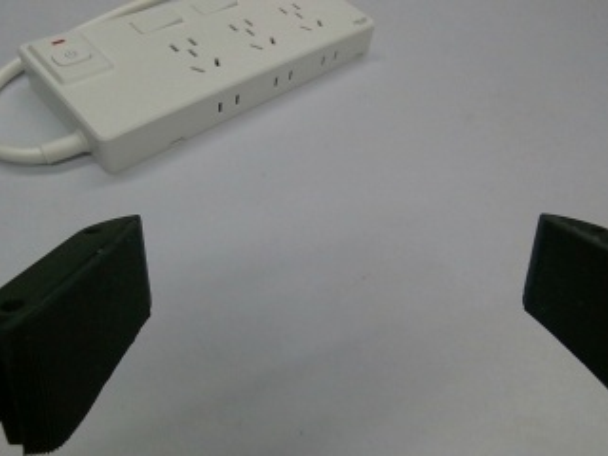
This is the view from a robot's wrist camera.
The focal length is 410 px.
> farther from camera: the strip at (200, 73) or the spot at pixel (582, 90)?
The spot at pixel (582, 90)
> farther from camera: the spot at pixel (114, 202) or the spot at pixel (462, 133)?
The spot at pixel (462, 133)
> farther from camera: the spot at pixel (367, 40) or the spot at pixel (44, 230)?
The spot at pixel (367, 40)
> farther from camera: the spot at pixel (137, 92) or the spot at pixel (485, 196)?
The spot at pixel (485, 196)
